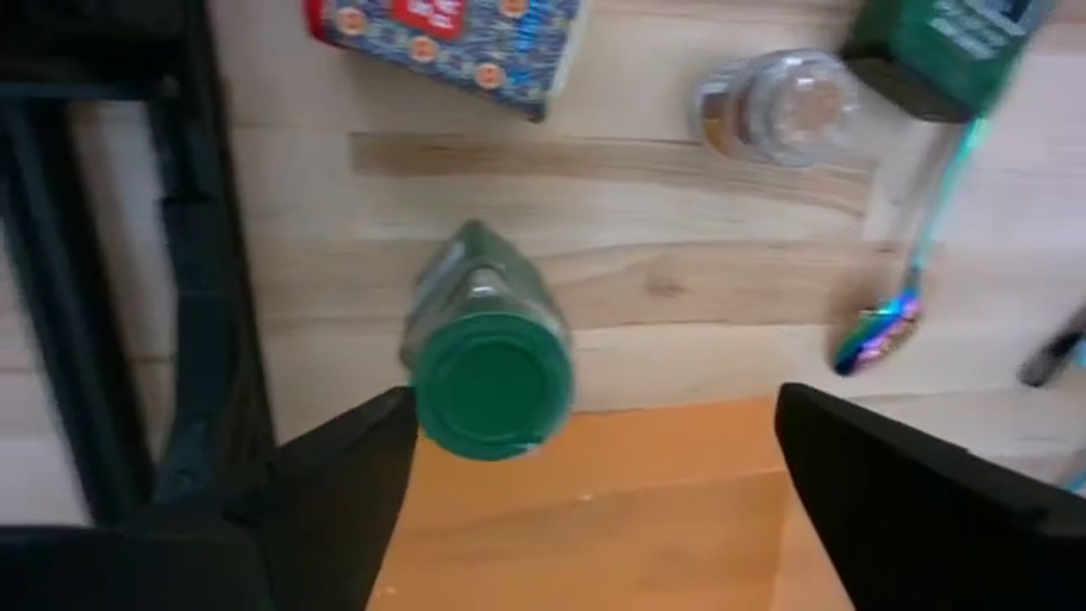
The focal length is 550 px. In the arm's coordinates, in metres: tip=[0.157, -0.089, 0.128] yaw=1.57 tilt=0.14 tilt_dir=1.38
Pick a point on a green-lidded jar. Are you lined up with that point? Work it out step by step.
Green-lidded jar: pixel (487, 382)
Going straight down, the gripper lands at: (565, 326)
Offset right in the image ≈ -0.021 m
Offset up in the image ≈ -0.010 m
Image right, in the arm's axes = (cos(yaw), sin(yaw)) = (cos(1.57), sin(1.57)) = (0.001, 1.000)
Image up, in the arm's axes = (-sin(yaw), cos(yaw)) = (-1.000, 0.001)
Move = offset right · image right + offset up · image up = -0.021 · (0.001, 1.000) + (-0.010) · (-1.000, 0.001) = (0.010, -0.021) m
Goal = tip + move = (0.157, -0.089) + (0.010, -0.021) = (0.167, -0.110) m
Distance to move = √(0.010² + (-0.021)²) = 0.023 m
Lined up (within 0.02 m)? 0.023 ≥ 0.02, so no
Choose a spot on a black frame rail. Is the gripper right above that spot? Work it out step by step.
Black frame rail: pixel (77, 255)
Going straight down, the gripper lands at: (565, 326)
Offset right in the image ≈ -0.168 m
Offset up in the image ≈ 0.006 m
Image right, in the arm's axes = (cos(yaw), sin(yaw)) = (cos(1.57), sin(1.57)) = (0.001, 1.000)
Image up, in the arm's axes = (-sin(yaw), cos(yaw)) = (-1.000, 0.001)
Move = offset right · image right + offset up · image up = -0.168 · (0.001, 1.000) + 0.006 · (-1.000, 0.001) = (-0.006, -0.168) m
Goal = tip + move = (0.157, -0.089) + (-0.006, -0.168) = (0.151, -0.257) m
Distance to move = √((-0.006)² + (-0.168)²) = 0.168 m
Lined up (within 0.02 m)? 0.168 ≥ 0.02, so no
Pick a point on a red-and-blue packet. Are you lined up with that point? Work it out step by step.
Red-and-blue packet: pixel (450, 43)
Going straight down, the gripper lands at: (565, 326)
Offset right in the image ≈ -0.027 m
Offset up in the image ≈ 0.074 m
Image right, in the arm's axes = (cos(yaw), sin(yaw)) = (cos(1.57), sin(1.57)) = (0.001, 1.000)
Image up, in the arm's axes = (-sin(yaw), cos(yaw)) = (-1.000, 0.001)
Move = offset right · image right + offset up · image up = -0.027 · (0.001, 1.000) + 0.074 · (-1.000, 0.001) = (-0.074, -0.027) m
Goal = tip + move = (0.157, -0.089) + (-0.074, -0.027) = (0.083, -0.116) m
Distance to move = √((-0.074)² + (-0.027)²) = 0.079 m
Lined up (within 0.02 m)? 0.079 ≥ 0.02, so no
